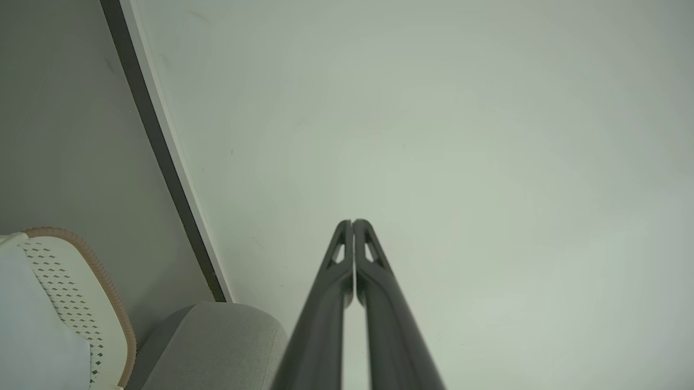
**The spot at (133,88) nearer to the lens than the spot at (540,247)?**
yep

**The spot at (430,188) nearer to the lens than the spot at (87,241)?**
nope

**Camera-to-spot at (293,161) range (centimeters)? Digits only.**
66.4

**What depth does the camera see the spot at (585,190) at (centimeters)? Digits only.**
67.4

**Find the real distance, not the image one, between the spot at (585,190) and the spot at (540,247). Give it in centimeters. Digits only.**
20.3

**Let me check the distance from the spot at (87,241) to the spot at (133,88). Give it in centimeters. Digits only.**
34.5

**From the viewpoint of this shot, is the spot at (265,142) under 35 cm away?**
nope

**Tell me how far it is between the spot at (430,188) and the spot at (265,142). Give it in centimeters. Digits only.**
43.1

